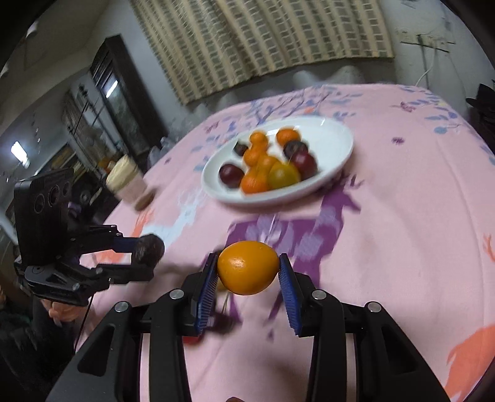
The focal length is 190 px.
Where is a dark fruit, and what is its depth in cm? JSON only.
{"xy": [231, 175], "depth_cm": 27.6}
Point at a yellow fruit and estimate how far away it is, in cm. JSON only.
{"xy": [246, 265], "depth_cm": 10.3}
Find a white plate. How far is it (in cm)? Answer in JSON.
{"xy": [329, 140], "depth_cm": 28.4}
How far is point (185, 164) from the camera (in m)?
0.47
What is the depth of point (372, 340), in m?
0.04
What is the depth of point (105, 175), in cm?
246.2
